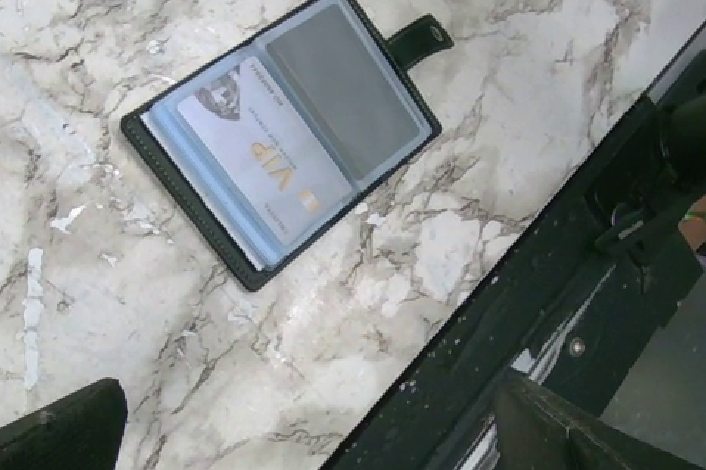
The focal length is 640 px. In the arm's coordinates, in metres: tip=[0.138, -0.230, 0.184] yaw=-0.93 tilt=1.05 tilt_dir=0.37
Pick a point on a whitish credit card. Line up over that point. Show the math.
Whitish credit card: at (240, 115)
Spot straight below the gripper: (167, 387)
Error right in the picture ≈ 0.029 m
Error up in the picture ≈ 0.134 m
Picture right, in the arm's axes = (cos(yaw), sin(yaw)) = (cos(-0.93), sin(-0.93)) = (0.598, -0.802)
Picture up, in the arm's axes = (-sin(yaw), cos(yaw)) = (0.802, 0.598)
Move = error right · picture right + error up · picture up = 0.029 · (0.598, -0.802) + 0.134 · (0.802, 0.598) = (0.125, 0.057) m
Goal = tip + move = (0.138, -0.230) + (0.125, 0.057) = (0.263, -0.173) m
Distance to move = √(0.125² + 0.057²) = 0.137 m
Lined up already (within 0.02 m)? 0.137 ≥ 0.02, so no
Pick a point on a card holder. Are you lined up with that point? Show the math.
Card holder: at (271, 140)
Spot straight below the gripper: (167, 387)
Error right in the picture ≈ 0.045 m
Error up in the picture ≈ 0.124 m
Picture right, in the arm's axes = (cos(yaw), sin(yaw)) = (cos(-0.93), sin(-0.93)) = (0.598, -0.802)
Picture up, in the arm's axes = (-sin(yaw), cos(yaw)) = (0.802, 0.598)
Move = error right · picture right + error up · picture up = 0.045 · (0.598, -0.802) + 0.124 · (0.802, 0.598) = (0.126, 0.038) m
Goal = tip + move = (0.138, -0.230) + (0.126, 0.038) = (0.264, -0.192) m
Distance to move = √(0.126² + 0.038²) = 0.132 m
Lined up (within 0.02 m)? 0.132 ≥ 0.02, so no
